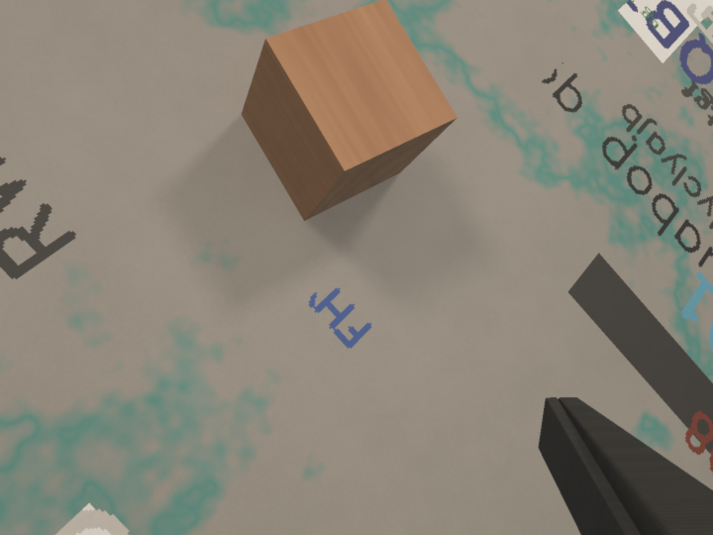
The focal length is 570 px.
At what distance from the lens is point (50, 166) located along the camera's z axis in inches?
5.87

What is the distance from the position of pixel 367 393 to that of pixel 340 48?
0.307 feet

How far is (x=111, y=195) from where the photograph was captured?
0.500 ft

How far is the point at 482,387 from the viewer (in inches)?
6.94

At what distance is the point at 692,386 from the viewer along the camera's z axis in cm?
20.5

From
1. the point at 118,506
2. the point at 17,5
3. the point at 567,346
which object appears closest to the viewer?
the point at 118,506

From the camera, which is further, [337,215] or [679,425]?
[679,425]

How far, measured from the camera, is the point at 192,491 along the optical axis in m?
0.142

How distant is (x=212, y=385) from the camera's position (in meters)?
0.149

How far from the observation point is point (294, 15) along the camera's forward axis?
186mm

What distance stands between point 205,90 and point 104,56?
2.8 centimetres

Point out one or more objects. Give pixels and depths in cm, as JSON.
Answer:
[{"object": "block", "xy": [343, 106], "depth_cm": 14.0}]

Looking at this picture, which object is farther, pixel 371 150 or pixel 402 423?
pixel 402 423

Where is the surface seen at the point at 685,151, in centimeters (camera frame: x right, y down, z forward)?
(13.5, -4.8, 23.5)

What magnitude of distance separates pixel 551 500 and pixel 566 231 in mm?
90

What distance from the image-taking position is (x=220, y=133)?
0.549ft

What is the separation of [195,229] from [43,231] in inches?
1.47

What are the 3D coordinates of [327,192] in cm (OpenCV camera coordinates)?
(-0.8, -1.9, 14.9)
